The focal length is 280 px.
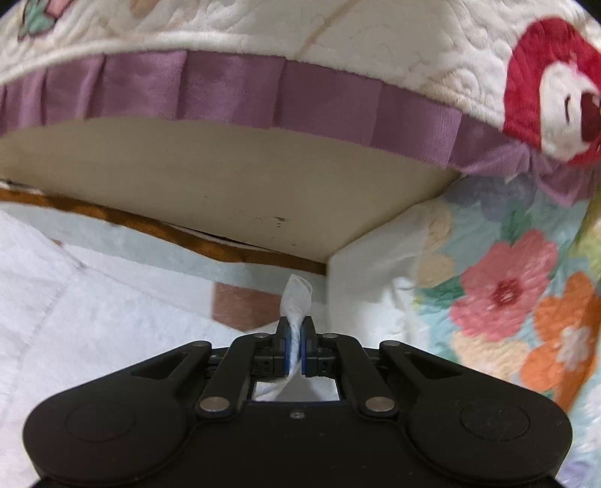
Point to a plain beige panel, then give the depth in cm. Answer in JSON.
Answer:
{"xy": [210, 180], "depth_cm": 20.0}

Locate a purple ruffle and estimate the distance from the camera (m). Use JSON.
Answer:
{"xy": [233, 94], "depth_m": 0.144}

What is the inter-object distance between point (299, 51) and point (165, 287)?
0.601 feet

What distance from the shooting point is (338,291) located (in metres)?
0.271

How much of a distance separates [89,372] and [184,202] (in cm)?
14.8

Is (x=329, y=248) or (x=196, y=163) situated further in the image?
(x=329, y=248)

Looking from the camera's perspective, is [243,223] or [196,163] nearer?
[196,163]

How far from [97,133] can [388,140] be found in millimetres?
205

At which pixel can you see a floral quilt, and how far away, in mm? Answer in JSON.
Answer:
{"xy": [518, 292], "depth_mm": 263}

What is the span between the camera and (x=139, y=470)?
35 mm

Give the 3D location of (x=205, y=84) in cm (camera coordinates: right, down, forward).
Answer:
(-5.3, -10.6, 13.9)

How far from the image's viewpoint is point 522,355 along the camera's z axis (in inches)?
10.91

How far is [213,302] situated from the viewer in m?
0.206

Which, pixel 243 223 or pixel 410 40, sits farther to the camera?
pixel 243 223

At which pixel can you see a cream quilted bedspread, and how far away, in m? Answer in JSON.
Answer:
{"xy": [375, 41], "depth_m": 0.126}

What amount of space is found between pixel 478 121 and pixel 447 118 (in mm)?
26

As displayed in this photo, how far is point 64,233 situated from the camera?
17.6 centimetres

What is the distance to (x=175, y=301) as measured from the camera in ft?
0.626

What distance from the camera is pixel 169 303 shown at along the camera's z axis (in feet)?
0.615

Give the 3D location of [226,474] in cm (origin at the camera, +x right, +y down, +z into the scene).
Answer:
(-1.2, 3.8, 3.9)

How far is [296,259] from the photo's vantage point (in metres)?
0.277
